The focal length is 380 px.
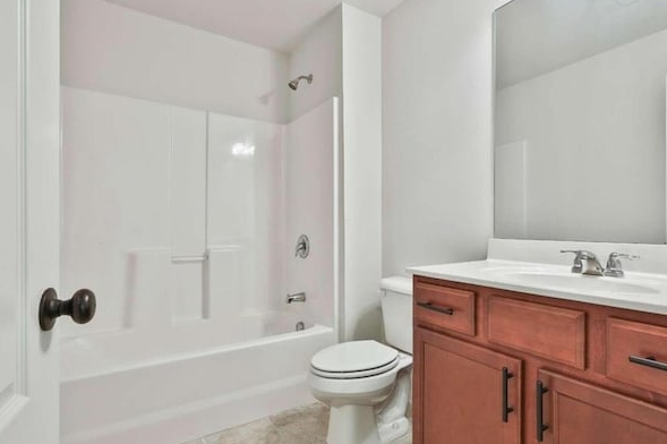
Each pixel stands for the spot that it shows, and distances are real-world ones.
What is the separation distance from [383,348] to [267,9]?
2.18 metres

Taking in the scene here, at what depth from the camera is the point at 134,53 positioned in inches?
99.0

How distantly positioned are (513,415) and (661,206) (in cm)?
87

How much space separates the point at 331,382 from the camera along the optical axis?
1.59 m

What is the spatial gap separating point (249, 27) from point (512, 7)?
5.67 feet

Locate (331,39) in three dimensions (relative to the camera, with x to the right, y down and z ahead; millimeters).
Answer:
(-13, -1203, 2502)

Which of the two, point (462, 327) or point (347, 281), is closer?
point (462, 327)

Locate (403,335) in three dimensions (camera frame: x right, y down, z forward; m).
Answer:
(0.36, 0.58, 1.90)

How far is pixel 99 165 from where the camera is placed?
2.35 m

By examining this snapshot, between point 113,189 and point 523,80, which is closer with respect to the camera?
point 523,80

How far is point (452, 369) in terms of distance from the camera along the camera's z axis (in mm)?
1267

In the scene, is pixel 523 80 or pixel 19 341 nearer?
pixel 19 341

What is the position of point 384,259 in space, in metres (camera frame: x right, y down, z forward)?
(0.34, 0.25, 2.48)

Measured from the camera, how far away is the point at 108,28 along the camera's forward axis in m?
2.42

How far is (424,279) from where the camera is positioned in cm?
140

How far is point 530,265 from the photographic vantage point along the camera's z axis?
60.2 inches

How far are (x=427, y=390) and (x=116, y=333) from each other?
1.91 m

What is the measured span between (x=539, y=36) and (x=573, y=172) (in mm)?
624

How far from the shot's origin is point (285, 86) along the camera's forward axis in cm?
308

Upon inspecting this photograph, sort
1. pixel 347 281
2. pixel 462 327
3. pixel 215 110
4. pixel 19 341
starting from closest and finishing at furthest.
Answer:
pixel 19 341 → pixel 462 327 → pixel 347 281 → pixel 215 110

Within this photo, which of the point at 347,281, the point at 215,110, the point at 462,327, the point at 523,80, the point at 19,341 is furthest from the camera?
the point at 215,110

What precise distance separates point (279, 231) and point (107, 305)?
4.09 ft

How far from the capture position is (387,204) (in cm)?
245
